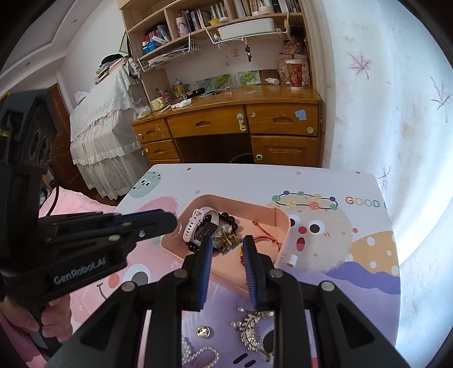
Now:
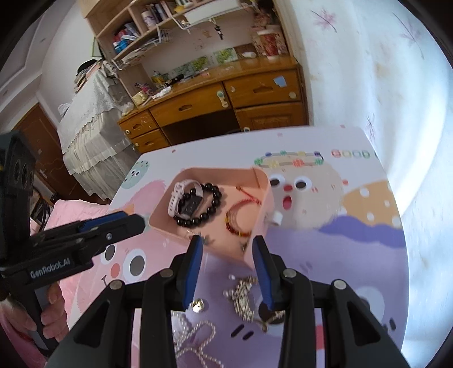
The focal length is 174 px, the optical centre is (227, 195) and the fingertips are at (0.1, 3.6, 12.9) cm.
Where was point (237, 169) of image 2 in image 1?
[257, 205]
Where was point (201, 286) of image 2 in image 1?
[208, 315]
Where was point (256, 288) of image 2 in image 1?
[263, 321]
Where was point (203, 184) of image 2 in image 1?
[220, 213]
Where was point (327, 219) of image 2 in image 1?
[335, 264]
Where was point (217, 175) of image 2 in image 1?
[234, 206]
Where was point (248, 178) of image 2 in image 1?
[266, 216]
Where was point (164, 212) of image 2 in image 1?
[177, 235]
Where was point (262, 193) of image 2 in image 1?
[278, 232]
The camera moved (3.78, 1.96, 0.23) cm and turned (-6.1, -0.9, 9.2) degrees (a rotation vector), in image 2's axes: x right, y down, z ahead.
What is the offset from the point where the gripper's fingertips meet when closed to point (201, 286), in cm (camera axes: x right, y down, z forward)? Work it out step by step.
In image 1: (208, 315)
Lens distortion: too large to triangulate
Estimated depth ~ 21.4 cm
Right of the camera ~ -3.6 cm
Down from the camera ~ 12.6 cm
From the fingertips = (right, down, depth) - fingertips = (-3.6, 12.6, 21.4) - (0.1, 3.6, 12.9) = (-3.7, 9.0, 8.5) cm
Would closing now pinch that exact spot? no
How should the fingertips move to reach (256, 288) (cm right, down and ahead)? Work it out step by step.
In image 1: (263, 321)
Lens distortion: too large to triangulate
Estimated depth ~ 18.9 cm
Right of the camera ~ 3.5 cm
Down from the camera ~ 11.5 cm
From the fingertips = (right, down, depth) - fingertips = (3.5, 11.5, 18.9) - (0.1, 3.6, 12.9) = (3.4, 7.9, 6.0) cm
Would closing now pinch that exact spot? no
